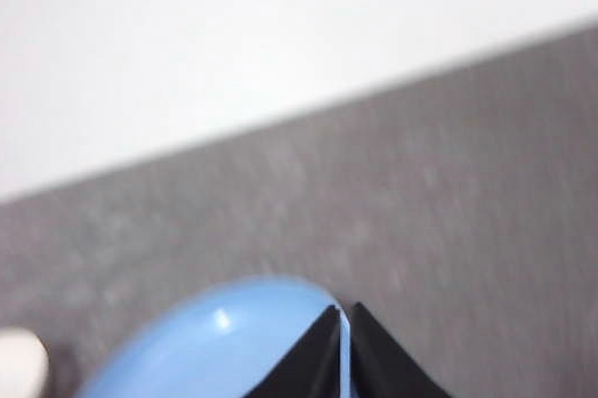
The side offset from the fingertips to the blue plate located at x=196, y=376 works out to 99 millimetres to the left.
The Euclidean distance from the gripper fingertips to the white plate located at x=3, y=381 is 413 millimetres.
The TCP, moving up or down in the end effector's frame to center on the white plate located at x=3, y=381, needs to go 214 millimetres down.
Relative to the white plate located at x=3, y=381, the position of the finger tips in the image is higher.
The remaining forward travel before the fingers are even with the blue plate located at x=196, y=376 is 179 millimetres.
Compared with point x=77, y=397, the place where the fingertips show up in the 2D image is higher.
